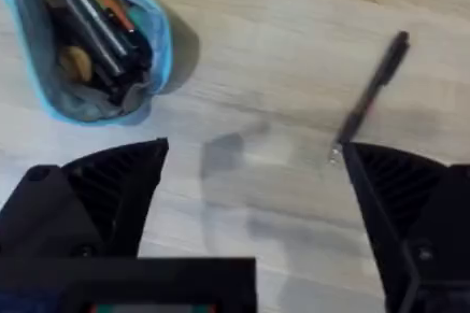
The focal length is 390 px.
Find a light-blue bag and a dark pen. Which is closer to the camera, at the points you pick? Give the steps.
Light-blue bag: at (77, 104), depth ~ 32.7 cm
Dark pen: at (398, 48), depth ~ 38.5 cm
Compare the depths: 32.7 < 38.5
Closer: light-blue bag
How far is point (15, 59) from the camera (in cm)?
39.6
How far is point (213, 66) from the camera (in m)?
0.395
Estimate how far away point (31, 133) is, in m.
0.393
